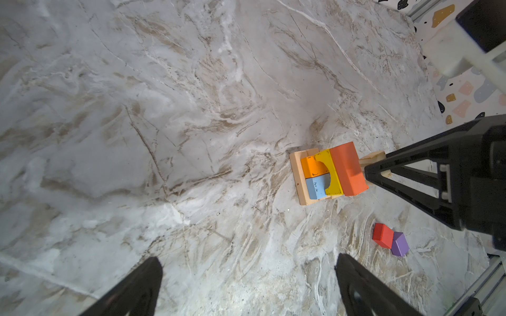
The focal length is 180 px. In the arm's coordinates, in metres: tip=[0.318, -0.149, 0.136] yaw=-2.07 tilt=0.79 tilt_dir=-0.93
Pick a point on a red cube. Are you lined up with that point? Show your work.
Red cube: at (383, 235)
Going straight down, the gripper lands at: (206, 238)
Offset right in the image ≈ 0.299 m
Offset up in the image ≈ -0.010 m
Image right, in the arm's axes = (cos(yaw), sin(yaw)) = (cos(-2.07), sin(-2.07)) = (-0.479, -0.878)
Image up, in the arm's axes = (-sin(yaw), cos(yaw)) = (0.878, -0.479)
Move = offset right × image right + offset up × image up = 0.299 × (-0.479, -0.878) + (-0.010) × (0.878, -0.479) = (-0.152, -0.258) m
Target = tip + move = (0.318, -0.149) + (-0.152, -0.258) = (0.166, -0.407) m
Distance to move = √((-0.152)² + (-0.258)²) = 0.299 m
Lined up (within 0.02 m)? 0.299 ≥ 0.02, so no
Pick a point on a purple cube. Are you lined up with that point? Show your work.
Purple cube: at (400, 243)
Going straight down, the gripper lands at: (206, 238)
Offset right in the image ≈ 0.345 m
Offset up in the image ≈ -0.026 m
Image right, in the arm's axes = (cos(yaw), sin(yaw)) = (cos(-2.07), sin(-2.07)) = (-0.479, -0.878)
Image up, in the arm's axes = (-sin(yaw), cos(yaw)) = (0.878, -0.479)
Move = offset right × image right + offset up × image up = 0.345 × (-0.479, -0.878) + (-0.026) × (0.878, -0.479) = (-0.188, -0.290) m
Target = tip + move = (0.318, -0.149) + (-0.188, -0.290) = (0.130, -0.439) m
Distance to move = √((-0.188)² + (-0.290)²) = 0.346 m
Lined up (within 0.02 m)? 0.346 ≥ 0.02, so no
